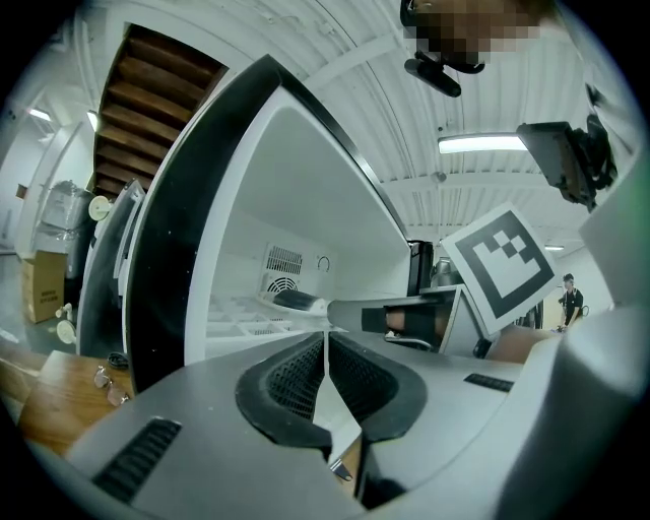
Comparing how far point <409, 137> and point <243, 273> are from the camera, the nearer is point <243, 273>.
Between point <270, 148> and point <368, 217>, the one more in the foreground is point <270, 148>.
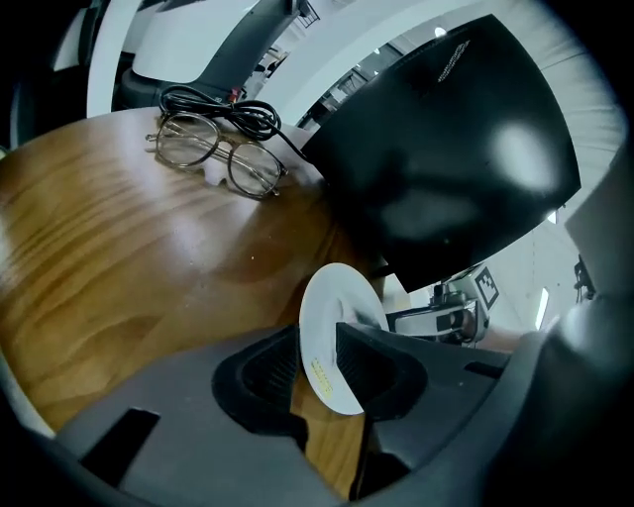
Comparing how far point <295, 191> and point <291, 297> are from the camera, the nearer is point <291, 297>.
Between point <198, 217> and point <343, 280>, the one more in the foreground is point <198, 217>.
